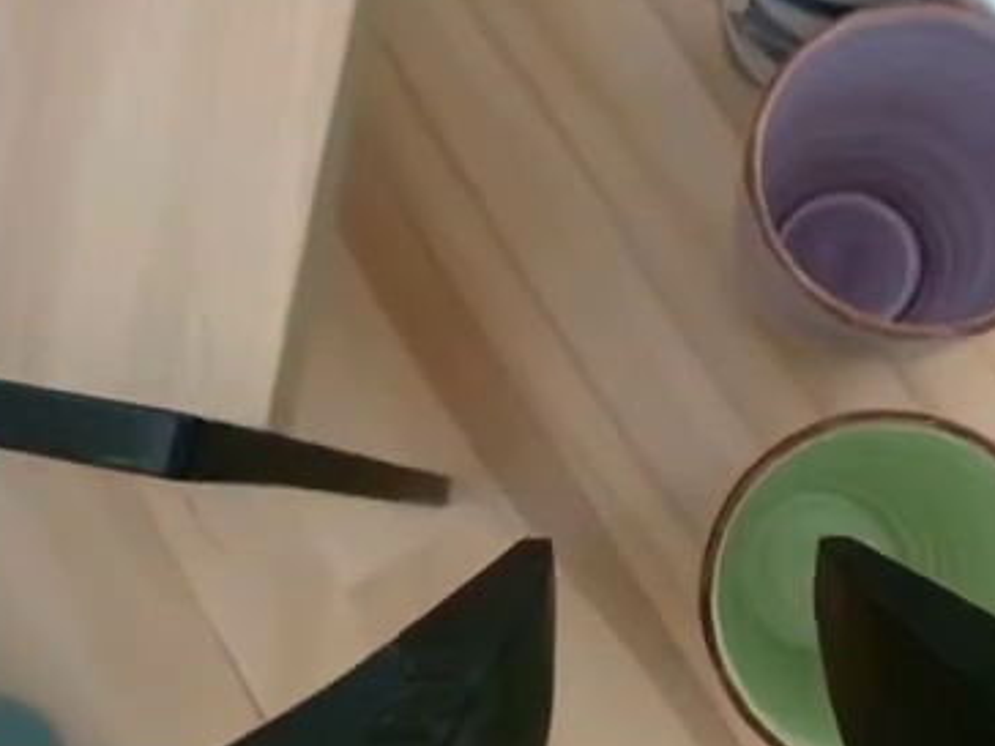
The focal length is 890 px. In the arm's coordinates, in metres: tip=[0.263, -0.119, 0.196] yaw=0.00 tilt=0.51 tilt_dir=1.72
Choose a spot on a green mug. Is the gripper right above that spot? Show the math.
Green mug: at (887, 479)
Spot straight below the gripper: (686, 551)
Gap right in the picture ≈ 0.058 m
Gap up in the picture ≈ 0.021 m
Picture right, in the arm's axes = (cos(yaw), sin(yaw)) = (cos(0.00), sin(0.00)) = (1.000, 0.000)
Picture up, in the arm's axes = (-sin(yaw), cos(yaw)) = (0.000, 1.000)
Move = gap right × picture right + gap up × picture up = 0.058 × (1.000, 0.000) + 0.021 × (0.000, 1.000) = (0.058, 0.021) m
New position = tip + move = (0.263, -0.119) + (0.058, 0.021) = (0.321, -0.098) m
Length of the move = √(0.058² + 0.021²) = 0.062 m
Lined up (within 0.02 m)? 0.062 ≥ 0.02, so no
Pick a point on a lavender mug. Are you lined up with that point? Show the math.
Lavender mug: at (930, 203)
Spot straight below the gripper: (686, 551)
Gap right in the picture ≈ 0.081 m
Gap up in the picture ≈ 0.113 m
Picture right, in the arm's axes = (cos(yaw), sin(yaw)) = (cos(0.00), sin(0.00)) = (1.000, 0.000)
Picture up, in the arm's axes = (-sin(yaw), cos(yaw)) = (0.000, 1.000)
Move = gap right × picture right + gap up × picture up = 0.081 × (1.000, 0.000) + 0.113 × (0.000, 1.000) = (0.081, 0.113) m
New position = tip + move = (0.263, -0.119) + (0.081, 0.113) = (0.344, -0.006) m
Length of the move = √(0.081² + 0.113²) = 0.139 m
Lined up (within 0.02 m)? 0.139 ≥ 0.02, so no
